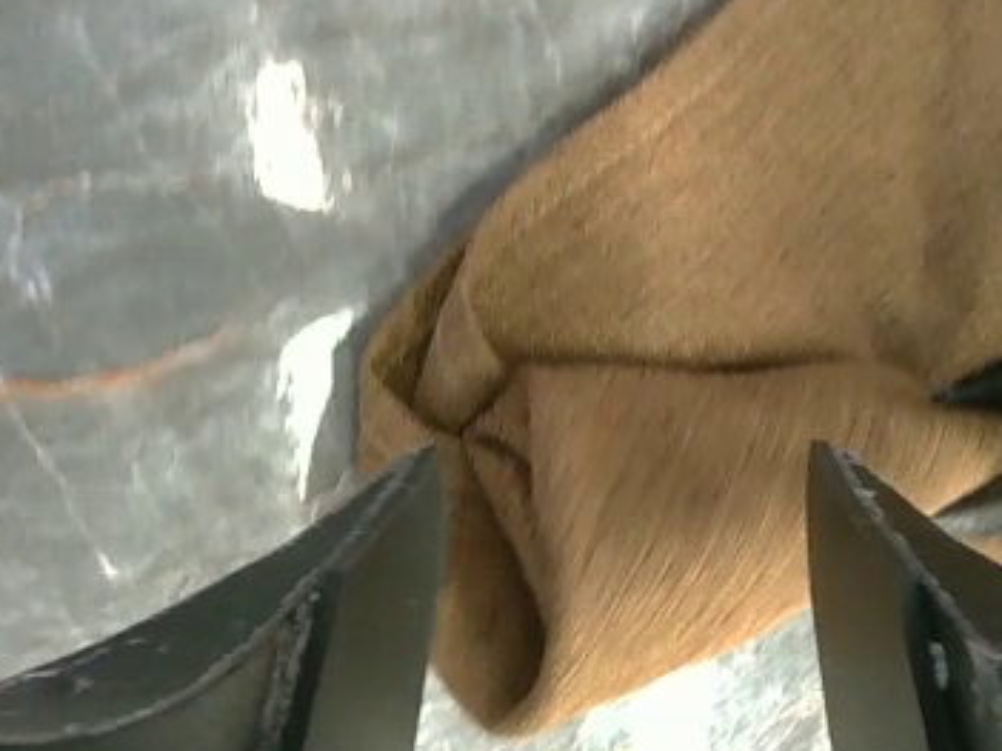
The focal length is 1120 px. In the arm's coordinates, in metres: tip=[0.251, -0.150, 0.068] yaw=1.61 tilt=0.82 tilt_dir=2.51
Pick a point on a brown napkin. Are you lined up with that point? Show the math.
Brown napkin: pixel (857, 189)
Spot straight below the gripper: (463, 385)
Gap right in the picture ≈ 0.101 m
Gap up in the picture ≈ 0.023 m
Picture right, in the arm's axes = (cos(yaw), sin(yaw)) = (cos(1.61), sin(1.61)) = (-0.039, 0.999)
Picture up, in the arm's axes = (-sin(yaw), cos(yaw)) = (-0.999, -0.039)
Move = gap right × picture right + gap up × picture up = 0.101 × (-0.039, 0.999) + 0.023 × (-0.999, -0.039) = (-0.027, 0.100) m
New position = tip + move = (0.251, -0.150) + (-0.027, 0.100) = (0.224, -0.050) m
Length of the move = √((-0.027)² + 0.100²) = 0.104 m
Lined up (within 0.02 m)? 0.104 ≥ 0.02, so no
